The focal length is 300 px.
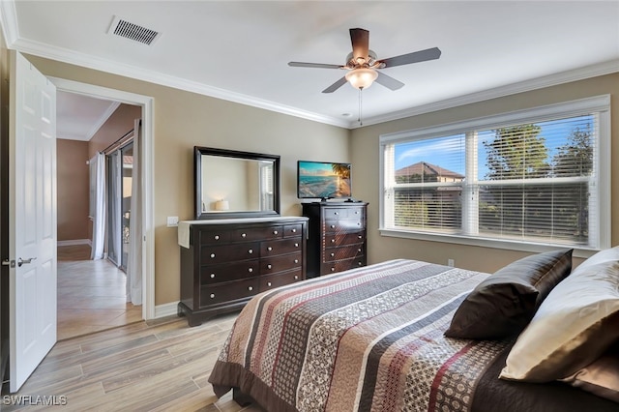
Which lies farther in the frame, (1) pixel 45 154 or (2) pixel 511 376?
(1) pixel 45 154

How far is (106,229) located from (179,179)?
432cm

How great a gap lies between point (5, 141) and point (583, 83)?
5306mm

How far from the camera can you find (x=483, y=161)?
12.8ft

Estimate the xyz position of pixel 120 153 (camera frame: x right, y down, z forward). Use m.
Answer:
(-3.38, -0.94, 5.39)

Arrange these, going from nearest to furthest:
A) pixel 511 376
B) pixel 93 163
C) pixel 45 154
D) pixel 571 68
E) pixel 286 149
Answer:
pixel 511 376
pixel 45 154
pixel 571 68
pixel 286 149
pixel 93 163

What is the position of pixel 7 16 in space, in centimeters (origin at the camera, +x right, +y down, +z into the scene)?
(-217, -136, 216)

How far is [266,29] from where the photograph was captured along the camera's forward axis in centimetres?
239

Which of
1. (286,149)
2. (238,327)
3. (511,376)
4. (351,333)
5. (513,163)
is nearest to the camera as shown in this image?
(511,376)

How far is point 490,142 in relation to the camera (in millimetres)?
3832

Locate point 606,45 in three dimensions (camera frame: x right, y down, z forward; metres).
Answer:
(2.62, -1.41, 2.65)

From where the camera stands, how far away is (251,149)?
406cm

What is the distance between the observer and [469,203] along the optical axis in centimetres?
404

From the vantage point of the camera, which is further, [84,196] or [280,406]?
[84,196]

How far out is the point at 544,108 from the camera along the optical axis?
3.38m

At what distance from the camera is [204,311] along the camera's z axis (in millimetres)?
3141

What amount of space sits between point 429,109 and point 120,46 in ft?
12.4

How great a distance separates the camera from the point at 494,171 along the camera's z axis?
379 centimetres

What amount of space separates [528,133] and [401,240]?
2128mm

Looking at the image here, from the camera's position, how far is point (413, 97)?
13.1 ft

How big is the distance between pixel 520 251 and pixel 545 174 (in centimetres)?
92

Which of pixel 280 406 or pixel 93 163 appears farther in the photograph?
pixel 93 163

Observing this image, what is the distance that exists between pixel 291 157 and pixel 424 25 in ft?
8.35
